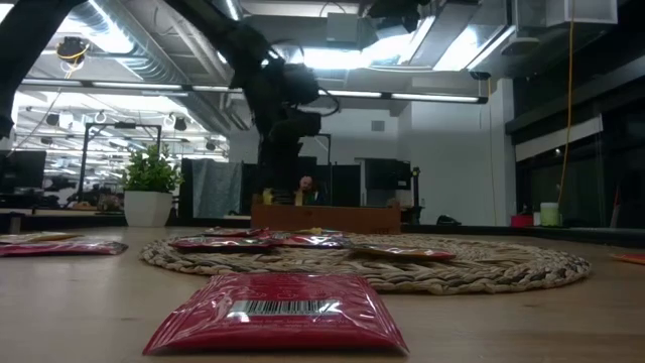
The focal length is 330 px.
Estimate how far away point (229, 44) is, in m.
0.53
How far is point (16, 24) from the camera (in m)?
0.40
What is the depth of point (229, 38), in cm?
52.1
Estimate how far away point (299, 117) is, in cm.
48.8
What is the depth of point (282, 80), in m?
0.58
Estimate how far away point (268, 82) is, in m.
0.56
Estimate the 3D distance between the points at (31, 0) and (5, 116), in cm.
14.9
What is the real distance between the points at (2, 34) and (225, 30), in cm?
27.1
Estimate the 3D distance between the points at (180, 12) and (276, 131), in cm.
26.2
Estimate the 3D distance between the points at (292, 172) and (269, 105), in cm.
11.8
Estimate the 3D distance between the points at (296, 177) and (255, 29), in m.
0.26
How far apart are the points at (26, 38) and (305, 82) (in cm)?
38.3
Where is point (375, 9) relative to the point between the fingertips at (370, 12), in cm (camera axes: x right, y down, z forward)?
0.7, -0.1, -0.7
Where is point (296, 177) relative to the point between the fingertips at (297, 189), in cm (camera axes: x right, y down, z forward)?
-0.1, -1.9, -0.6
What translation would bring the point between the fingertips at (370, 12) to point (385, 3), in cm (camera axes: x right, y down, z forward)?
2.2, -0.8, -1.3
